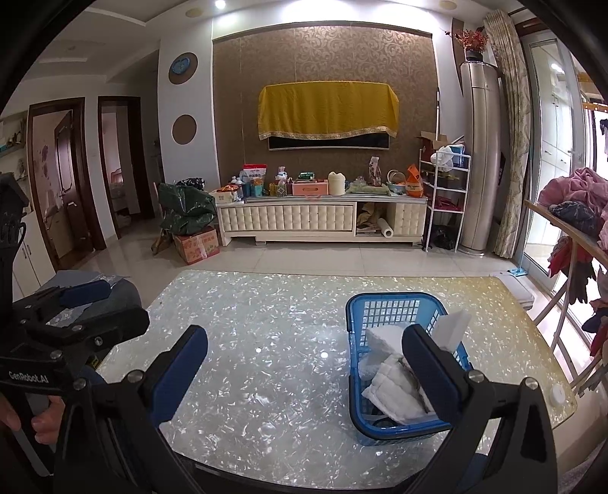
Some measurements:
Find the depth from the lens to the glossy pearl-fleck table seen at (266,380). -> approximately 0.39 metres
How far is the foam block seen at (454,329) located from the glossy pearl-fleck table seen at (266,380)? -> approximately 0.33 metres
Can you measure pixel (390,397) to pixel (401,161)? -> approximately 1.94 metres
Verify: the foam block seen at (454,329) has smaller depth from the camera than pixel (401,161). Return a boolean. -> true
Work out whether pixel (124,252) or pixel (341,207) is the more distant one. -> pixel (124,252)
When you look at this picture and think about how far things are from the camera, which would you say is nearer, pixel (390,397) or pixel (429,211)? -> pixel (390,397)
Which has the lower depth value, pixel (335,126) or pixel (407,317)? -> pixel (407,317)
